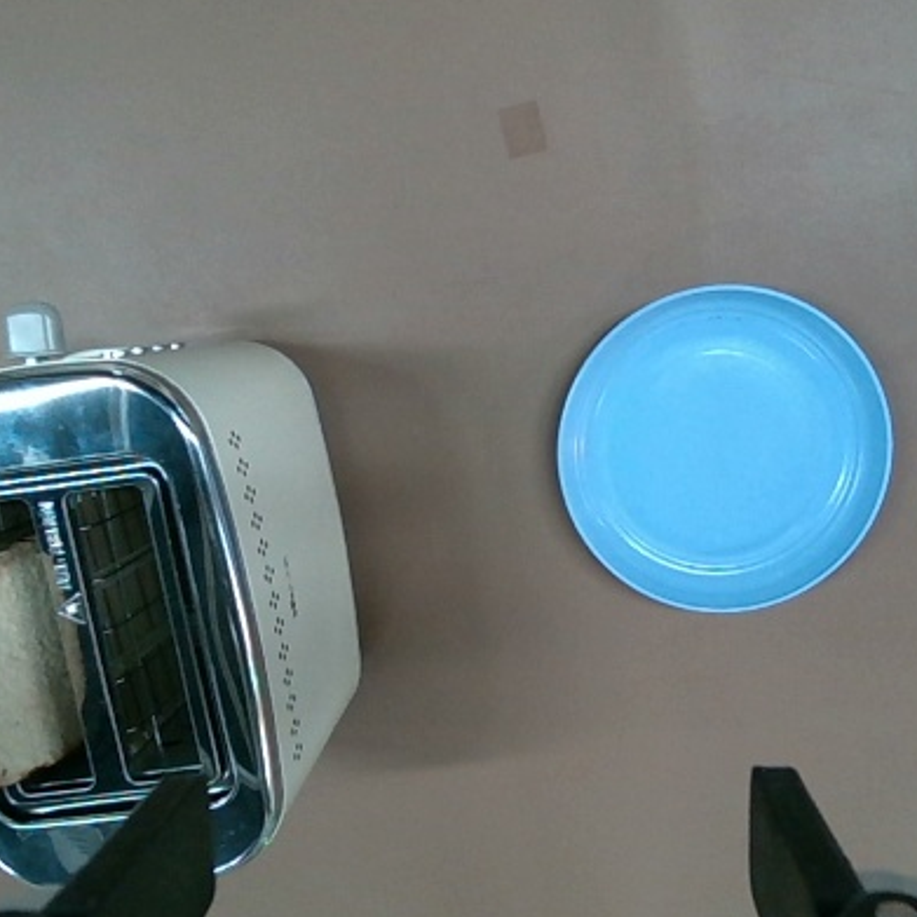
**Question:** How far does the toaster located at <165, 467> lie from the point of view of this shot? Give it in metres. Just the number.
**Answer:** 0.391

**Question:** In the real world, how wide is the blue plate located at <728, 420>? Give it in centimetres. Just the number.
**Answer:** 20.0

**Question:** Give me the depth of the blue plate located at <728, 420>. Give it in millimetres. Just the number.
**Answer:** 555

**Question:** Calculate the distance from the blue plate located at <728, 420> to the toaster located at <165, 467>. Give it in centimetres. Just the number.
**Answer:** 32.1

